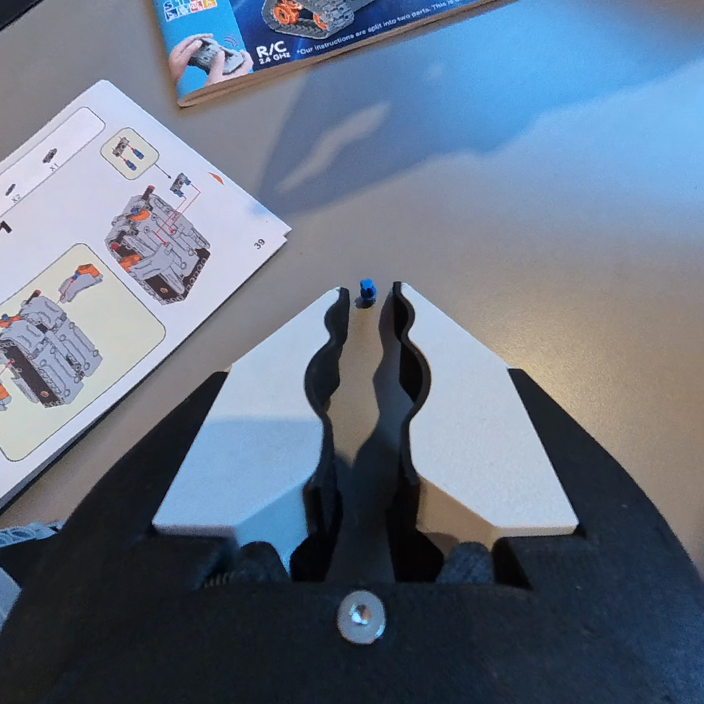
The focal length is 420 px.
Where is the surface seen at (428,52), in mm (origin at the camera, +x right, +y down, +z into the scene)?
(35, -134, 175)

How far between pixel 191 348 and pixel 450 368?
0.10 metres

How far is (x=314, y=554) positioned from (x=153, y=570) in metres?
0.08

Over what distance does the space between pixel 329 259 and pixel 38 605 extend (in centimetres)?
12.6

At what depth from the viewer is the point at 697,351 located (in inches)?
5.28

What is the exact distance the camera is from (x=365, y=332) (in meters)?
0.15

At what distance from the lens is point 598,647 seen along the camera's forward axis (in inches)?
1.90

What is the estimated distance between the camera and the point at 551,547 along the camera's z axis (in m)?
0.06

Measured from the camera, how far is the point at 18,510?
0.504ft

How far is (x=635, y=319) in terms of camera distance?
13.9cm

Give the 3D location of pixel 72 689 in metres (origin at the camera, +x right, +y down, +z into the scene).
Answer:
(-0.030, 0.036, 0.049)

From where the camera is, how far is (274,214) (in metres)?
0.17

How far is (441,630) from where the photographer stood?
0.05m

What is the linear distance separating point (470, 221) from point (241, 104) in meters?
0.12

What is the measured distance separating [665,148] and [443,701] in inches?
7.63

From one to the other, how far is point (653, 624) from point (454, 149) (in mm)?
161

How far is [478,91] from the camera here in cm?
16.7

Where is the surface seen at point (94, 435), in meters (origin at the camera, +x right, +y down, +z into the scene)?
(-0.091, 0.028, 0.156)
